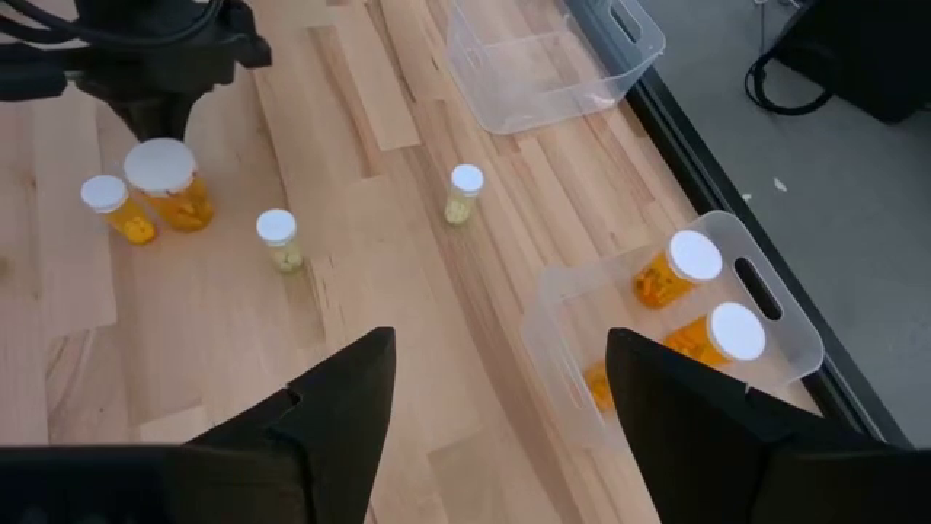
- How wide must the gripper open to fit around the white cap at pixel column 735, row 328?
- 4.5 centimeters
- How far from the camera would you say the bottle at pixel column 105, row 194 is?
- 32.1 centimeters
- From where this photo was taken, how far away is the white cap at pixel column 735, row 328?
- 35.5 centimeters
